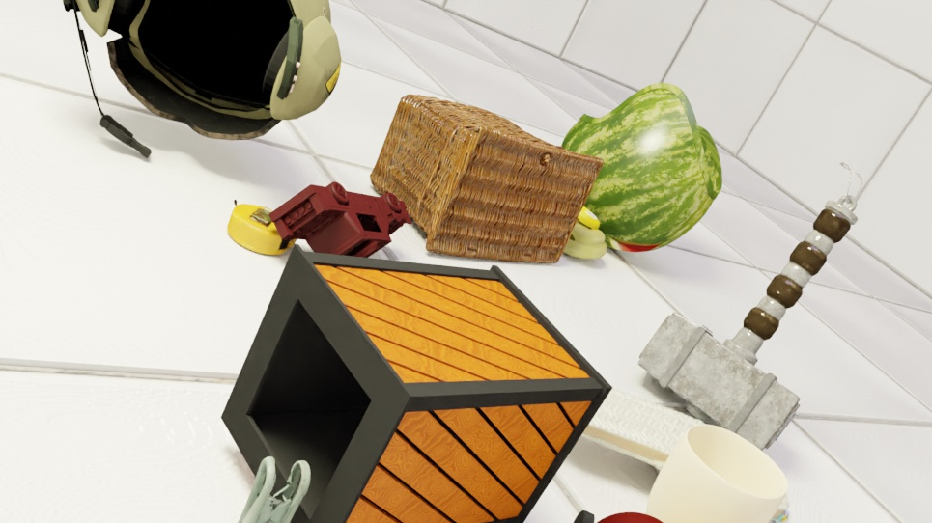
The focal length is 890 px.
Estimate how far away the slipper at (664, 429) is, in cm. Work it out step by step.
Opposite edges: (594, 415), (788, 501)
True span across the line of sight ≈ 20.2 cm
Span in the image = √((788 − 594)² + (501 − 415)²) = 212 px
Depth = focal length × true span ÷ span in the image = 890 × 20.2 ÷ 212 = 84.8 cm
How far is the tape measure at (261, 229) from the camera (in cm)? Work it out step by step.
Opposite edges: (230, 216), (294, 243)
True span across the line of sight ≈ 6.8 cm
Span in the image = √((294 − 230)² + (243 − 216)²) = 69 px
Depth = focal length × true span ÷ span in the image = 890 × 6.8 ÷ 69 = 87.7 cm
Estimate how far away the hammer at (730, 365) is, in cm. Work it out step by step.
Opposite edges: (867, 174), (702, 421)
True span across the line of sight ≈ 33.3 cm
Span in the image = √((867 − 702)² + (421 − 174)²) = 297 px
Depth = focal length × true span ÷ span in the image = 890 × 33.3 ÷ 297 = 99.8 cm
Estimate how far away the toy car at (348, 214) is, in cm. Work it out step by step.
Opposite edges: (275, 209), (408, 223)
True span across the line of sight ≈ 13.6 cm
Span in the image = √((408 − 275)² + (223 − 209)²) = 134 px
Depth = focal length × true span ÷ span in the image = 890 × 13.6 ÷ 134 = 90.3 cm
